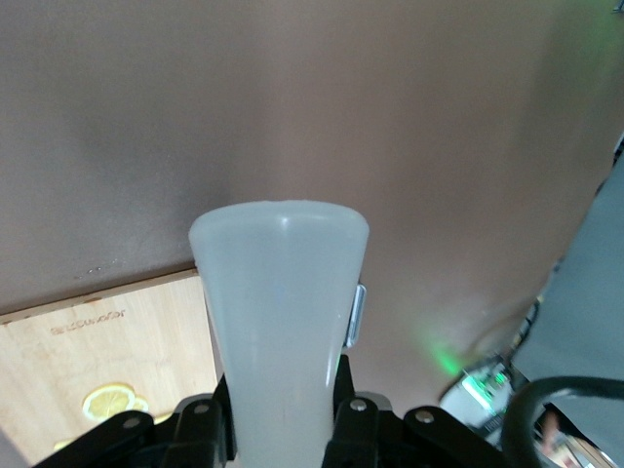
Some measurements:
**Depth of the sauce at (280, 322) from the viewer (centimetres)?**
About 12.8 centimetres.

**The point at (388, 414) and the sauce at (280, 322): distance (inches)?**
About 1.8 inches.

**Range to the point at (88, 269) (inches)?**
About 15.0 inches.

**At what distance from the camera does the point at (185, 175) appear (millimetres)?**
About 374 millimetres.

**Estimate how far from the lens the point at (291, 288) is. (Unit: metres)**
About 0.130 metres.

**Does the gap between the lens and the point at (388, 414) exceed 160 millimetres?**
No.

